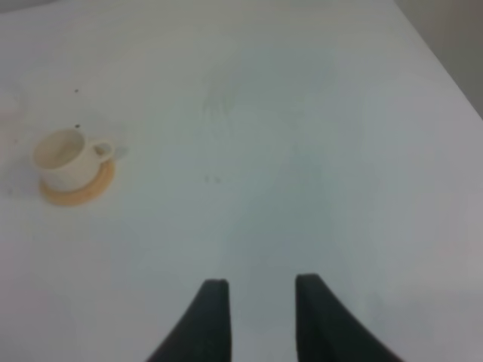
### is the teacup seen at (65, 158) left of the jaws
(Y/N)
Y

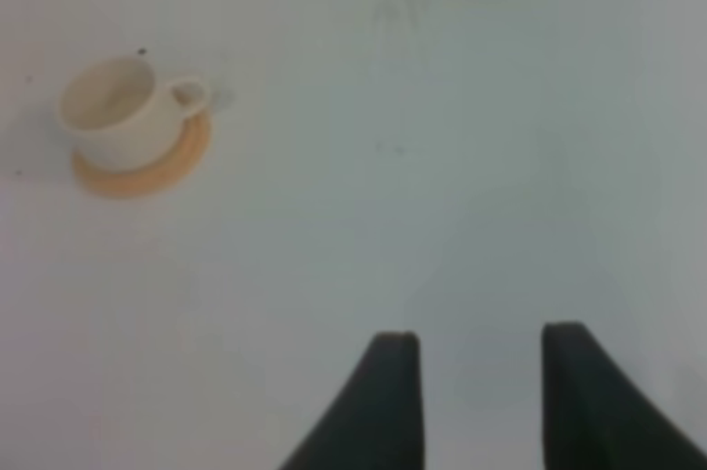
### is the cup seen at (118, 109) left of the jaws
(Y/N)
Y

